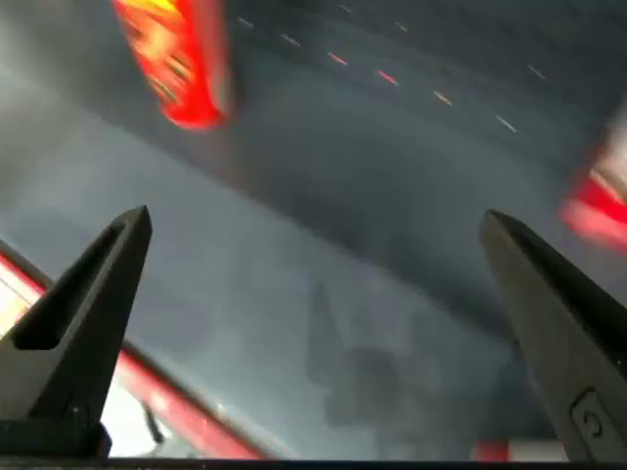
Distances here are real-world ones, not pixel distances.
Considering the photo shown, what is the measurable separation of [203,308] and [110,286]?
0.217 m

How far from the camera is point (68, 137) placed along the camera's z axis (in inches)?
14.23

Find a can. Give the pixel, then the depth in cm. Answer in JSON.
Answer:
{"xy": [173, 64], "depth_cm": 32.8}

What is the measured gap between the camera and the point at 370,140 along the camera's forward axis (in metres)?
0.361

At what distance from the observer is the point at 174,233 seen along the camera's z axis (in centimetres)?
32.7

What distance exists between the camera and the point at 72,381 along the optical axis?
0.244 feet

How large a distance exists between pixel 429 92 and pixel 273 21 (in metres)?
0.166

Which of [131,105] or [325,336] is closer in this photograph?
[325,336]

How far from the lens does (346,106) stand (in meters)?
0.375

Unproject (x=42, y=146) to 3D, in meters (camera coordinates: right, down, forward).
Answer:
(-0.238, -0.077, 0.357)

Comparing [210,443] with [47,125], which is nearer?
[210,443]

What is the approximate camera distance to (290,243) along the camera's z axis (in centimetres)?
32.3

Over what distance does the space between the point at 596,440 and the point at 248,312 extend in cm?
24.1

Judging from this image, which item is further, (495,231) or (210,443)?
(210,443)

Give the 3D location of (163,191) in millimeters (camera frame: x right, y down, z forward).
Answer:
(-123, -36, 342)

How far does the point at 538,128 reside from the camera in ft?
1.156

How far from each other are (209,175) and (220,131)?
47 mm

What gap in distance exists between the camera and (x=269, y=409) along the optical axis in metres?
0.269
